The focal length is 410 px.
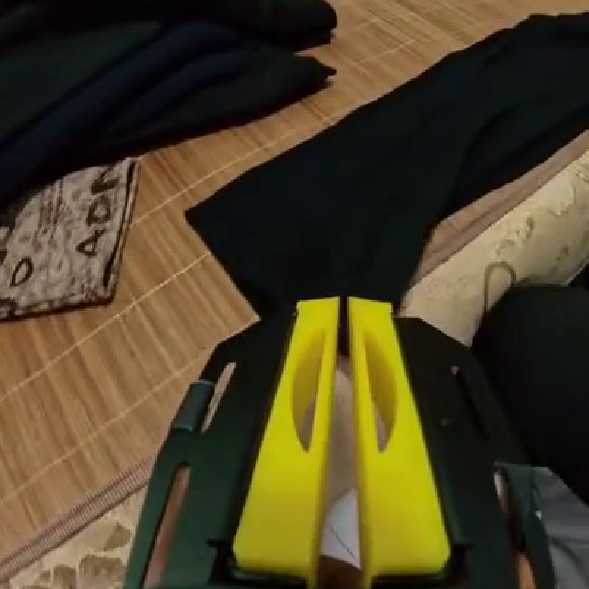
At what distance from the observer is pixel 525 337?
1.003 feet

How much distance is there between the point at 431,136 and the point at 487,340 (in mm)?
206

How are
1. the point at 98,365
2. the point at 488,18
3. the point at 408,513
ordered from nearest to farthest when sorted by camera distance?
the point at 408,513 → the point at 98,365 → the point at 488,18

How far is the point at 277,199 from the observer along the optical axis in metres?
0.335

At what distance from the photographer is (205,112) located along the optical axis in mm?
370

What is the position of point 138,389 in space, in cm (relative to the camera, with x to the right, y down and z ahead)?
(-10.9, 6.4, 27.4)

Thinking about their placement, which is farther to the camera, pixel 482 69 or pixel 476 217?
pixel 482 69

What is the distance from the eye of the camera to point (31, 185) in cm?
33.3

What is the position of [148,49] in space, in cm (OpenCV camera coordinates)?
(-14.1, -23.1, 34.4)

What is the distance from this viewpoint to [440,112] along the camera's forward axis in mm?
403

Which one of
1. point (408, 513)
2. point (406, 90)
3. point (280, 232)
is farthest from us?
point (406, 90)

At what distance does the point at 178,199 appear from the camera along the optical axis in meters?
0.348

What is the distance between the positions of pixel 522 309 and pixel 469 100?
0.829 feet

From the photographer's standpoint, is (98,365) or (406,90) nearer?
(98,365)

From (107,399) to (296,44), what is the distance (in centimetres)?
43.2

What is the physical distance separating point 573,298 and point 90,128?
0.450 meters

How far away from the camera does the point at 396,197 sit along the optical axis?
1.117ft

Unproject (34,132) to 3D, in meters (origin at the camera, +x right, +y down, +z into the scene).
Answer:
(-0.228, -0.141, 0.309)

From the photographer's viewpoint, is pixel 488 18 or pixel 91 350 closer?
pixel 91 350

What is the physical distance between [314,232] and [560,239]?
25.4 cm

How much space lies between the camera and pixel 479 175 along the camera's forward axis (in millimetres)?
356

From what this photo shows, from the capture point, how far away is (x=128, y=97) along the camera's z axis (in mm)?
338

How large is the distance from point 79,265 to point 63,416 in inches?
4.64
